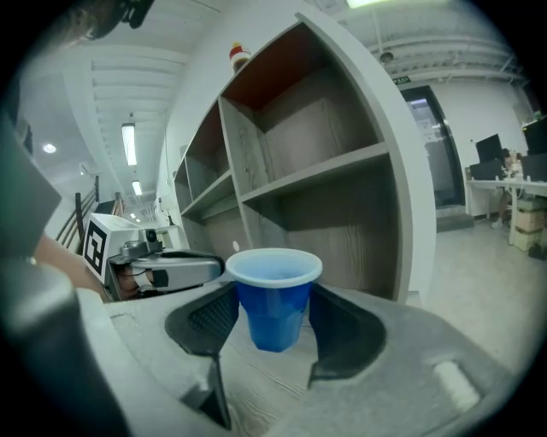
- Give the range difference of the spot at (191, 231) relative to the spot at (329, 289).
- 61.5 cm
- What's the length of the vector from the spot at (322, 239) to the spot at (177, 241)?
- 197.3 cm
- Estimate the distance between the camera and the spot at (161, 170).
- 167.7 cm
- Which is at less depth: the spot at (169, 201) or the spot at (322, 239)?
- the spot at (322, 239)
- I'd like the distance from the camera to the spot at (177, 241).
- 156.3 cm
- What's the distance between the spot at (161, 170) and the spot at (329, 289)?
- 264.2 cm
